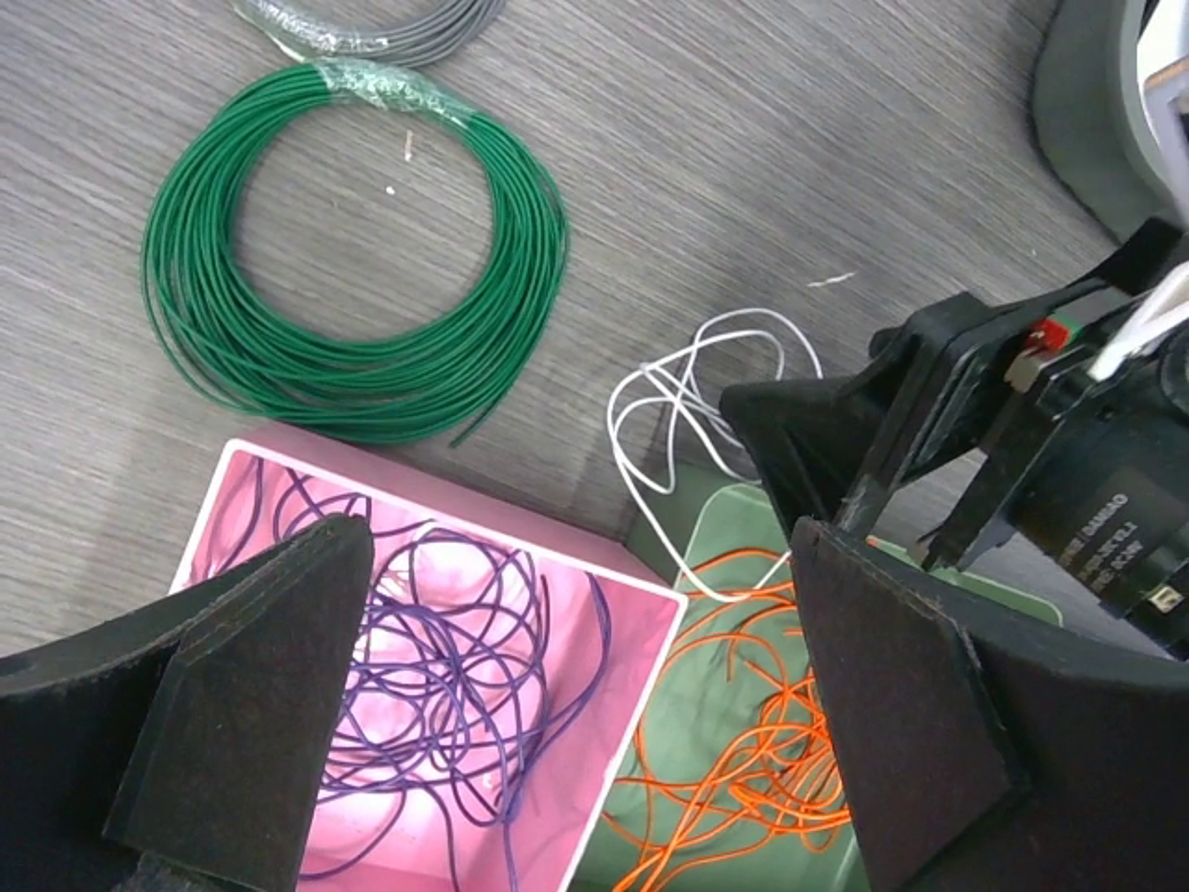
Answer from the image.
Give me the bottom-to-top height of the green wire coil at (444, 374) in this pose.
16 millimetres.

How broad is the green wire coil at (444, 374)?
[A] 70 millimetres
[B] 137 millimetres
B

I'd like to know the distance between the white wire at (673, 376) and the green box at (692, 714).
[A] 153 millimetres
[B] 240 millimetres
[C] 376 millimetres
A

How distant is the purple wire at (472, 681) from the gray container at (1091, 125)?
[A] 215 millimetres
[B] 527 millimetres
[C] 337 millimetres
C

